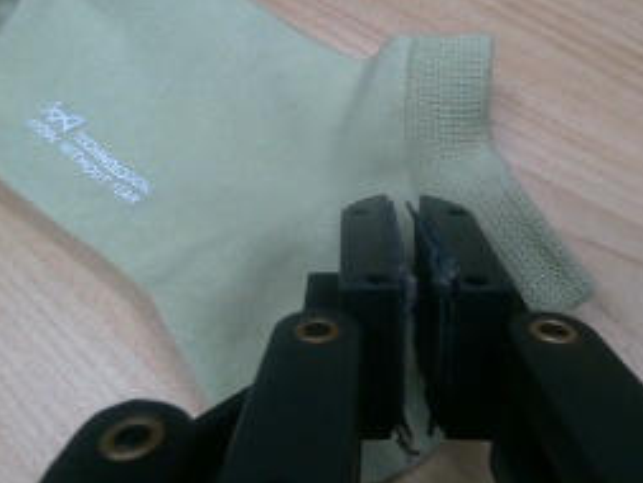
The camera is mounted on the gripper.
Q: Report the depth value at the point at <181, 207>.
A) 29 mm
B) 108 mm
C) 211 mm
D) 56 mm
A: B
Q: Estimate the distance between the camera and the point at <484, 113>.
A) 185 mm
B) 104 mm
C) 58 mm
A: B
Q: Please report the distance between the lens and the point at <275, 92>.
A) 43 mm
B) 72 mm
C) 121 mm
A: C
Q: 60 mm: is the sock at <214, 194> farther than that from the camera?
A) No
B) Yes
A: B
